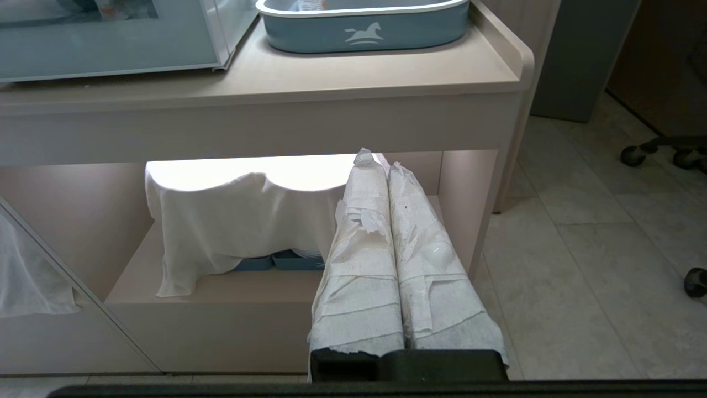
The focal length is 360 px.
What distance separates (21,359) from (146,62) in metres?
1.07

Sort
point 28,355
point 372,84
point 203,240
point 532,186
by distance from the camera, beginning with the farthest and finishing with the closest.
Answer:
point 532,186
point 28,355
point 203,240
point 372,84

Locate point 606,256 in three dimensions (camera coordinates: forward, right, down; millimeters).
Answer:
(1320, 936, 211)

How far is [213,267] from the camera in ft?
2.76

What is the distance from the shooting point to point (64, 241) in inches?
28.81

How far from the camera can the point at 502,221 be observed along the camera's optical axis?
1467 millimetres

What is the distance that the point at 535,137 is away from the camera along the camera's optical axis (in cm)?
185.5

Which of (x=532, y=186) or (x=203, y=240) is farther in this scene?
(x=532, y=186)

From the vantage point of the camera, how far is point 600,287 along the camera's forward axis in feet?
4.04

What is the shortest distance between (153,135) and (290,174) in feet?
0.89

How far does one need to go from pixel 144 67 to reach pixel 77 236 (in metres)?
0.48

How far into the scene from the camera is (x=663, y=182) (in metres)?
1.59

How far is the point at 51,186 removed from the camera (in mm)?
705

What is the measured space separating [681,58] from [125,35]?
7.191ft

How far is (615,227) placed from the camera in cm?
141.7

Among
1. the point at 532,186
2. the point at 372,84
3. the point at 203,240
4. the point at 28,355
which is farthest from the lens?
the point at 532,186

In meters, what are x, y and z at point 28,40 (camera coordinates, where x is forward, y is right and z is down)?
(0.466, -0.423, -0.207)

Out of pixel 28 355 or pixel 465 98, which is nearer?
pixel 465 98

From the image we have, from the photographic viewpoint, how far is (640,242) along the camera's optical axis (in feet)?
4.46

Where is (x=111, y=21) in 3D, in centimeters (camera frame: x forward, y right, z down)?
(45.4, -30.9, -22.7)

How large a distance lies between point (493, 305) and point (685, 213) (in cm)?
97.6

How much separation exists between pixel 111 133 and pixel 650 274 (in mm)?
1631
